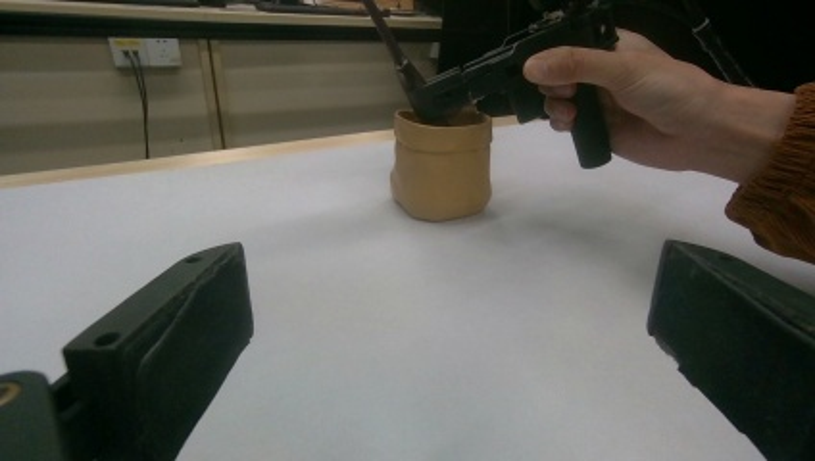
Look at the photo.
**Question:** Determine whether the tan pot is narrower than 7 inches. (Y/N)
**Answer:** Y.

